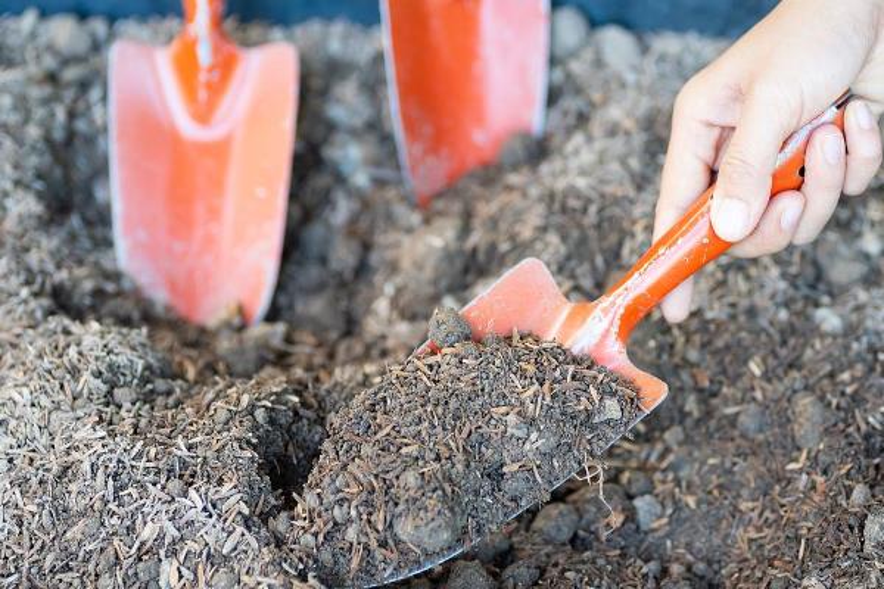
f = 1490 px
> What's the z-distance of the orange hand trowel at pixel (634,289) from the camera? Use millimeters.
Looks like 594 mm.
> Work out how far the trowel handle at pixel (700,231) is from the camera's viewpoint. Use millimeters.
Its depth is about 581 mm.
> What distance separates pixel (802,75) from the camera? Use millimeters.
It's roughly 579 mm from the lens.
